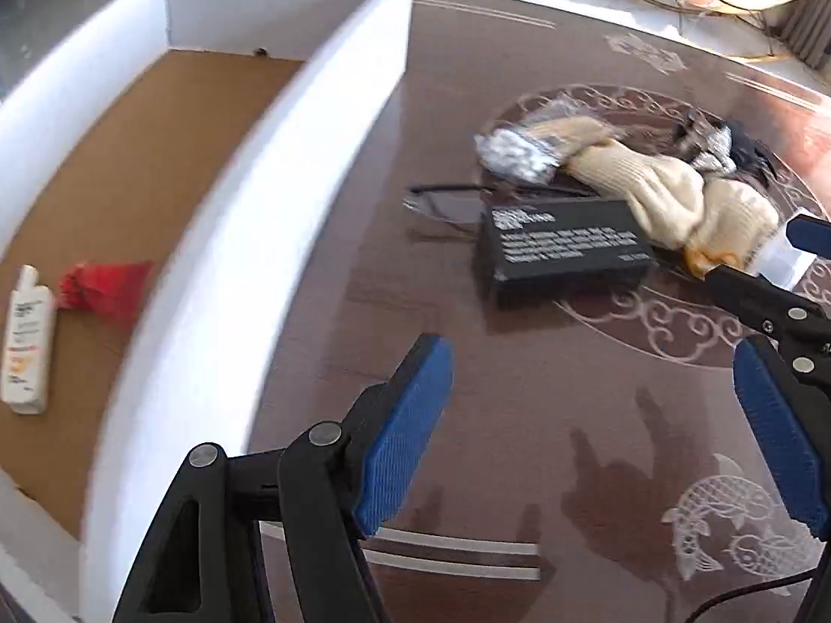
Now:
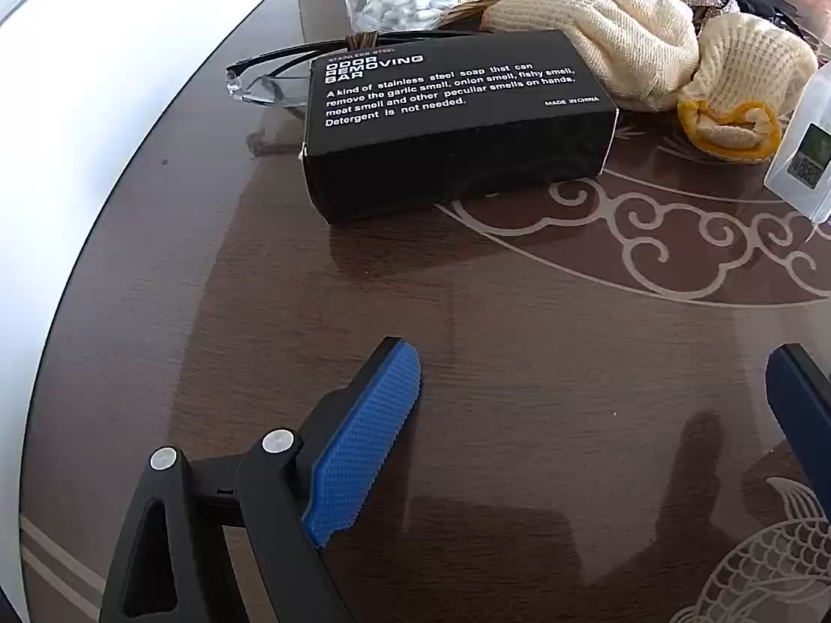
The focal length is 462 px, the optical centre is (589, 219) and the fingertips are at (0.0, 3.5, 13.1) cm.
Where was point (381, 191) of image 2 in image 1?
[529, 294]
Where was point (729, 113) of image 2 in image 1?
[715, 254]
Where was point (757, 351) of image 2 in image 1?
[714, 393]
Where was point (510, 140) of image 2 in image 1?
[601, 275]
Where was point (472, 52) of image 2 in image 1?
[576, 212]
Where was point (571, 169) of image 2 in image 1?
[624, 285]
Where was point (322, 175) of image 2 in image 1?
[506, 287]
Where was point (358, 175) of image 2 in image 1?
[521, 288]
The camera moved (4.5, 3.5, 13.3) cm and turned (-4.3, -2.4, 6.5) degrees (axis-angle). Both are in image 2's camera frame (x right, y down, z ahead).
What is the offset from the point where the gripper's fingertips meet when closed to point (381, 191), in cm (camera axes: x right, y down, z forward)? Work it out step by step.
Match in image 1: (529, 294)
Lens distortion: too large to triangulate
Estimated depth ≈ 13.1 cm
Right of the camera ≈ -6.3 cm
Down from the camera ≈ -0.9 cm
From the fingertips = (right, down, depth) - fingertips = (-6.3, -0.9, 13.1) - (0.0, 3.5, 13.1) = (-6.3, -4.4, 0.0) cm
Between the fingers? no
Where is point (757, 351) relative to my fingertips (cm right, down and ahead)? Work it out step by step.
Match in image 1: (714, 393)
Lens distortion: too large to triangulate
Estimated depth ≈ 13.5 cm
Right of the camera ≈ 5.3 cm
Down from the camera ≈ 4.2 cm
From the fingertips = (right, down, depth) - fingertips = (5.3, 4.2, 13.5) - (0.0, 3.5, 13.1) = (5.3, 0.7, 0.4) cm
Between the fingers? no
